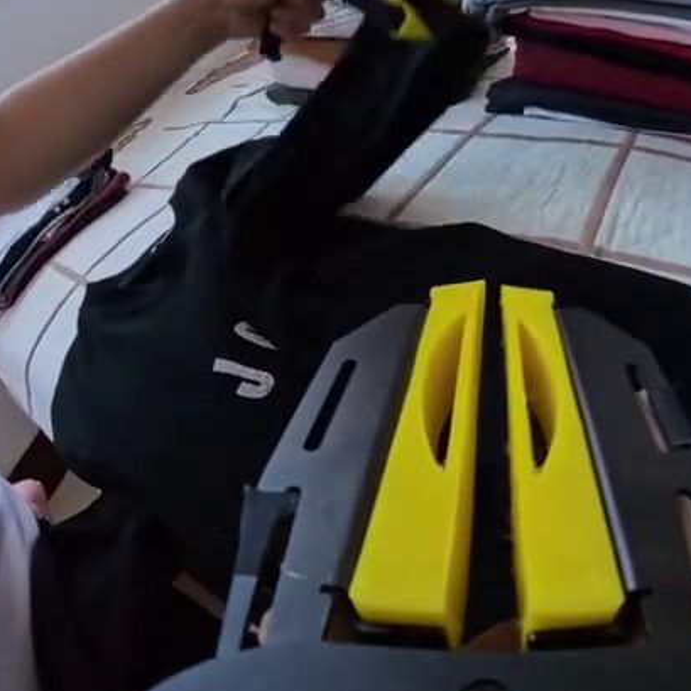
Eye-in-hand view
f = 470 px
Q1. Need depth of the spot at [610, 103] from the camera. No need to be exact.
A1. 344 millimetres

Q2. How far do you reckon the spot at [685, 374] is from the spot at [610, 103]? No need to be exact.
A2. 293 millimetres

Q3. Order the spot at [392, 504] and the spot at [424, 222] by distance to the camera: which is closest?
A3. the spot at [392, 504]

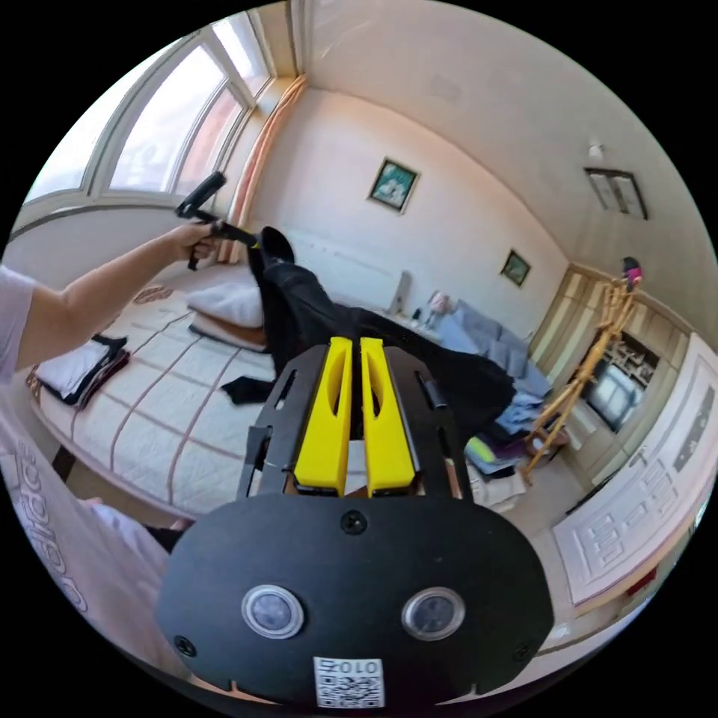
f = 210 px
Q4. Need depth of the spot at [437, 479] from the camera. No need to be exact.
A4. 59 millimetres

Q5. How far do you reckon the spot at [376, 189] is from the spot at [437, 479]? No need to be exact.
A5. 2165 millimetres

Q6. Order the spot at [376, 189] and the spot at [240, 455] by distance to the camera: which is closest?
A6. the spot at [240, 455]

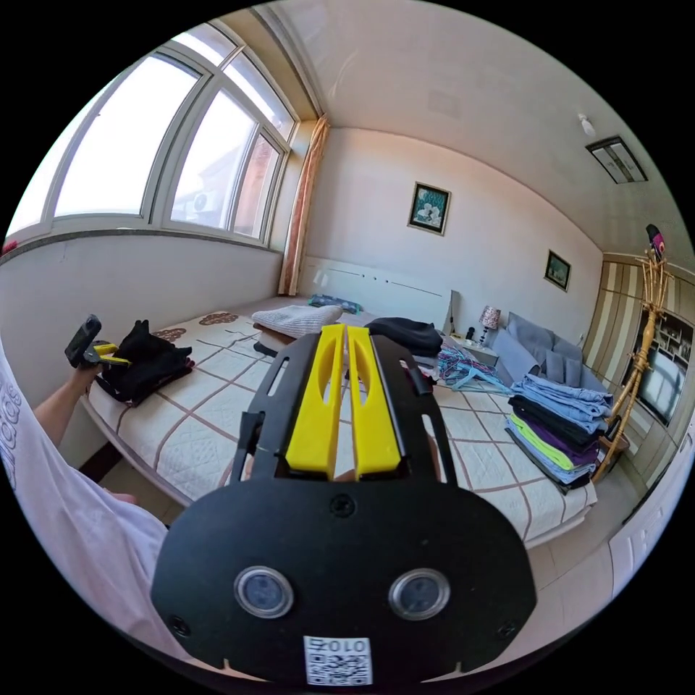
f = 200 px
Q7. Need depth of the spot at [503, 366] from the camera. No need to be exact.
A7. 1502 millimetres

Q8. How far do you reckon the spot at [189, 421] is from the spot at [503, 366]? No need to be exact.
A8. 2071 millimetres

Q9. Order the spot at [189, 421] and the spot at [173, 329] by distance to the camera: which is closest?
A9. the spot at [189, 421]

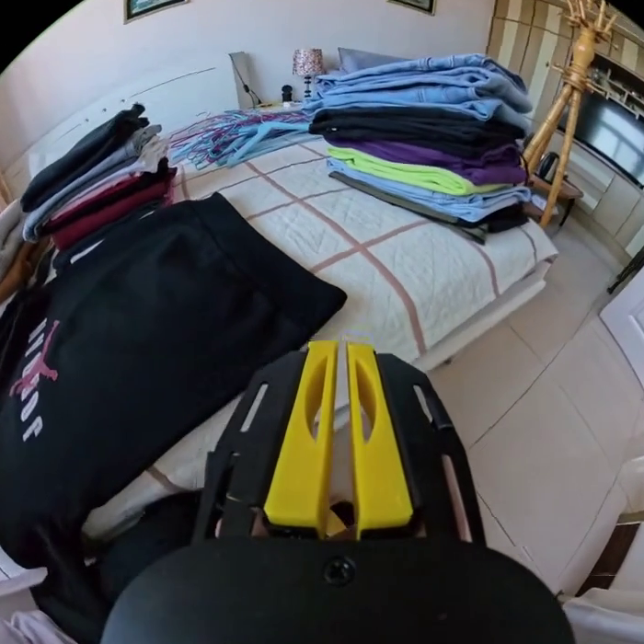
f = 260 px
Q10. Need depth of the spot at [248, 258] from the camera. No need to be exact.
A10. 289 millimetres

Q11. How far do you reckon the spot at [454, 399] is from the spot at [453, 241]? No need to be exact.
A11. 529 millimetres

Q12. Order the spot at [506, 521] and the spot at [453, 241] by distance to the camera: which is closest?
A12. the spot at [453, 241]

